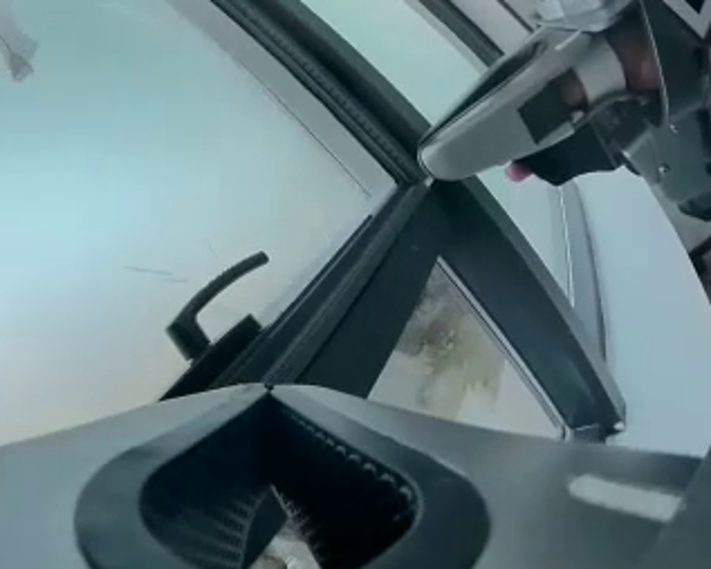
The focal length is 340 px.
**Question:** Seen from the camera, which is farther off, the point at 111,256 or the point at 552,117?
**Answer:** point at 111,256

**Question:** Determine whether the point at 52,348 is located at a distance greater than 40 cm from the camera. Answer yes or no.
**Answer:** no

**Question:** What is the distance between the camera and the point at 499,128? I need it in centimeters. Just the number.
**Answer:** 15.2

